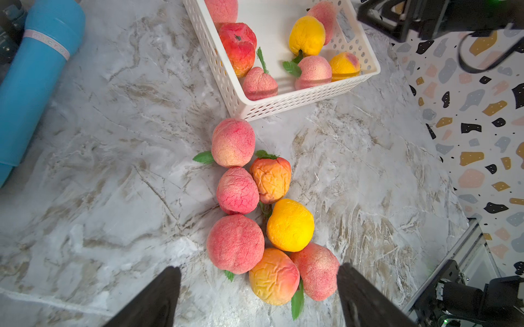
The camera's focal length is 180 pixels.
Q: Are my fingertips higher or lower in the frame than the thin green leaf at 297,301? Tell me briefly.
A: The fingertips are higher in the frame.
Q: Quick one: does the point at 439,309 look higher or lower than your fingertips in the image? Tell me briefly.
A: The point at 439,309 is lower in the image.
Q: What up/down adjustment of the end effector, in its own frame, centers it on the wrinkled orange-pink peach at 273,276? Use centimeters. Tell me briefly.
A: It's 12.6 centimeters down in the gripper's frame.
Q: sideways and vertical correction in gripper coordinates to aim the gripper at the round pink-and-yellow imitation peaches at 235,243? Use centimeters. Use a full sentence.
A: The gripper should go 2.8 centimeters to the left and 8.1 centimeters down.
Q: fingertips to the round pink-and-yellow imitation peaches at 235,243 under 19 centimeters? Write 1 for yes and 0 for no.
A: 1
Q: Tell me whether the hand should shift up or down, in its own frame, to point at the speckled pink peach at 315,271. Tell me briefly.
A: Move the gripper down.
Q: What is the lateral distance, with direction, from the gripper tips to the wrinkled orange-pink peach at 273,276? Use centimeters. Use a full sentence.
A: Seen from the wrist camera, the wrinkled orange-pink peach at 273,276 is offset from the fingertips by 1.8 centimeters to the right.
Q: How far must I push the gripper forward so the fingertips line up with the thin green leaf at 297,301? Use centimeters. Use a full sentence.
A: The axial distance from the jaws to the thin green leaf at 297,301 is 8.8 centimeters.
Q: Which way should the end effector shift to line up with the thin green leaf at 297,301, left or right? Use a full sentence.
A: For alignment with the thin green leaf at 297,301, the direction of travel is right.
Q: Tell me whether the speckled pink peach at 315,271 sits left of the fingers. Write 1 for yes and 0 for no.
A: 0
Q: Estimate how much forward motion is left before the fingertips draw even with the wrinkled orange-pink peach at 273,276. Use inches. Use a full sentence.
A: Counting only the direction the gripper points, the wrinkled orange-pink peach at 273,276 is ahead of the jaw tips by 3.4 inches.
